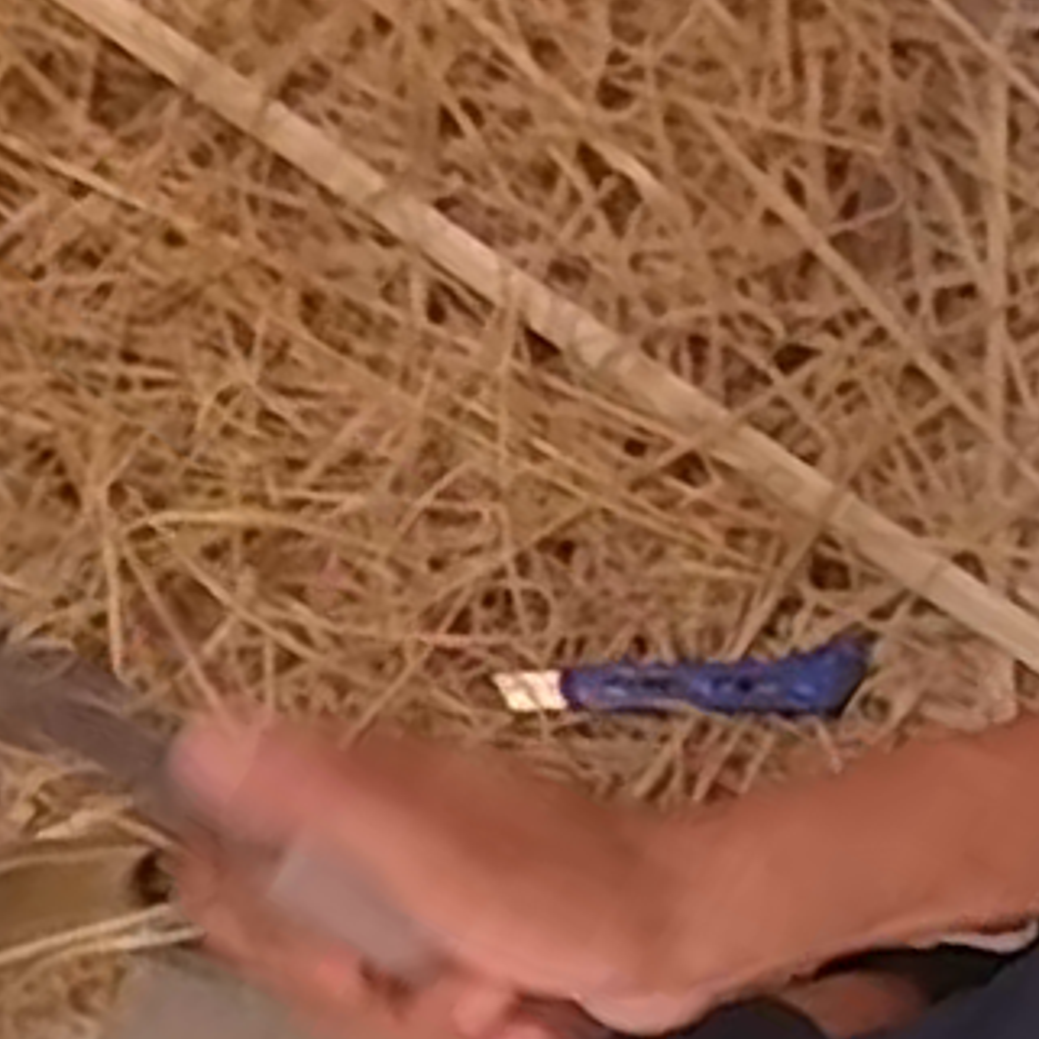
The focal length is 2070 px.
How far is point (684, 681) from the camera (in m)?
0.976
